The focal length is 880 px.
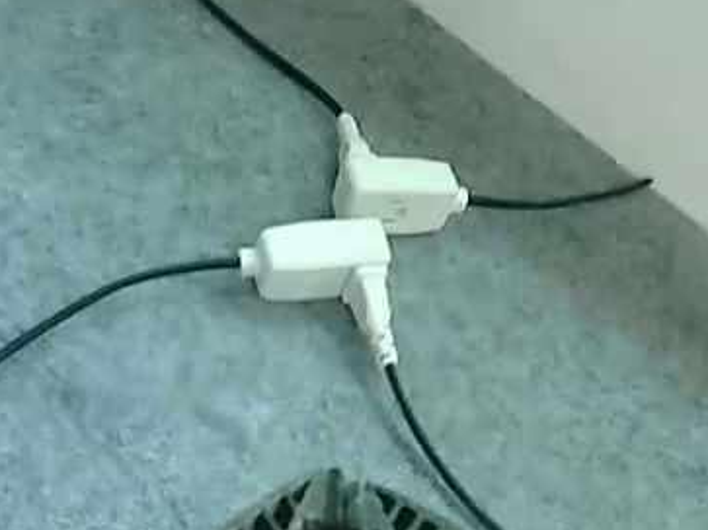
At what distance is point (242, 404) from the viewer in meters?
0.315

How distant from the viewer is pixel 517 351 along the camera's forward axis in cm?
36.9

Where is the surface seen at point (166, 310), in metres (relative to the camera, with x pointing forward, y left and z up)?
(0.328, 0.068, -0.017)

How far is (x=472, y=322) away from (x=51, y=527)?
18.2cm

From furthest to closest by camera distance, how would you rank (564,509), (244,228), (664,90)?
(664,90) → (244,228) → (564,509)

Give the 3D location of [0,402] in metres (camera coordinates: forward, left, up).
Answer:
(0.290, 0.113, -0.044)

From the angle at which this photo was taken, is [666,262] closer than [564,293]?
No

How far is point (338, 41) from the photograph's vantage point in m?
0.451

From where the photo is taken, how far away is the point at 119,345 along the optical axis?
314 mm

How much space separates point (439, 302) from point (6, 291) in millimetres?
166

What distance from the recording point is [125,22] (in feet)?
1.344

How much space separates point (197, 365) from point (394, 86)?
0.635 feet

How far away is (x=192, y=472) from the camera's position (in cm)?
29.4

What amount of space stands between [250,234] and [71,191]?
0.069 m

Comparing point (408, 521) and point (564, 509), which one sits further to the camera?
point (564, 509)

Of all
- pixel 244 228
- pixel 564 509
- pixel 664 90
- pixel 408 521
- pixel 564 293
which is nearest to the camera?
pixel 408 521

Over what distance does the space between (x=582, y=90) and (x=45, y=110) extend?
0.260m

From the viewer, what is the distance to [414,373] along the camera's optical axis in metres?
0.346

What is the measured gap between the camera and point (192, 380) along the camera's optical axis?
31.4 centimetres

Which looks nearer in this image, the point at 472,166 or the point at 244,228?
the point at 244,228

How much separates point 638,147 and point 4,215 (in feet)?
0.999

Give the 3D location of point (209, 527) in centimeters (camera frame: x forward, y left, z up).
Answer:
(28.5, 4.7, -8.5)

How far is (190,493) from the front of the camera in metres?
0.290
